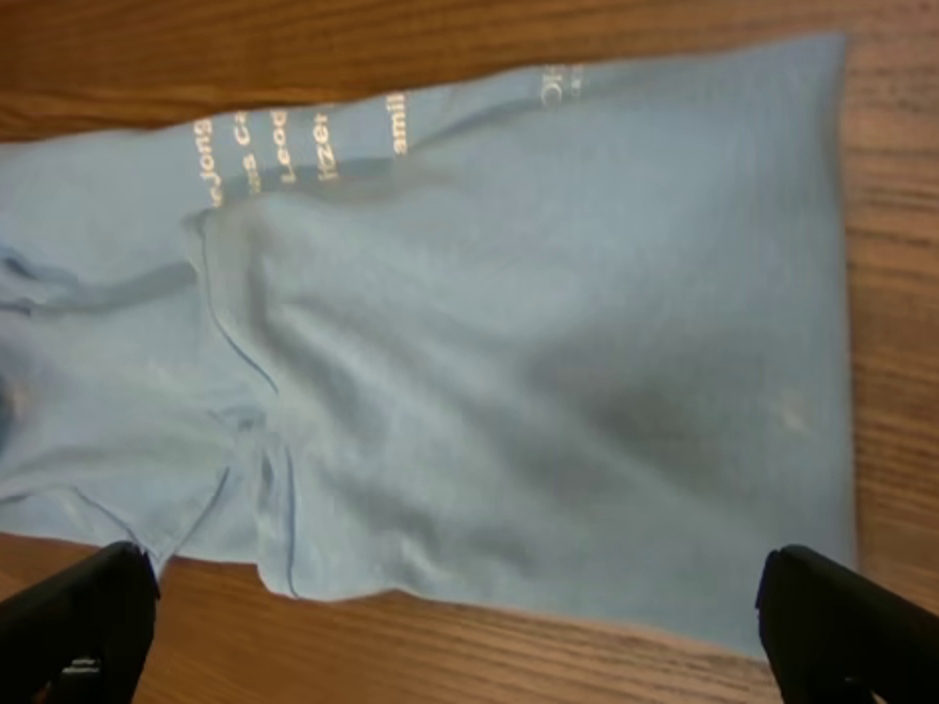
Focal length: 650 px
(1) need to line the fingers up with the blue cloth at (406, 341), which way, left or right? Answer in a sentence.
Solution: With respect to the fingers, the blue cloth at (406, 341) is located on the left.
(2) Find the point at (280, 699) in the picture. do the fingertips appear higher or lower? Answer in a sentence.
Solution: The fingertips are higher in the picture.
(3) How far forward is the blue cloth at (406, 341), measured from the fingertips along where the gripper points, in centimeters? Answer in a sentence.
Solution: The fingertips would come level with the blue cloth at (406, 341) after a forward move of 13.4cm.
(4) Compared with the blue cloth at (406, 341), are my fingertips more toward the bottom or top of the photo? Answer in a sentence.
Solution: The fingertips are closer to the bottom edge than the blue cloth at (406, 341).
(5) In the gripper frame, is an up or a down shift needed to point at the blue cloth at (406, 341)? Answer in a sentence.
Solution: To aim directly at the blue cloth at (406, 341), the end effector must shift, in its own frame, down.
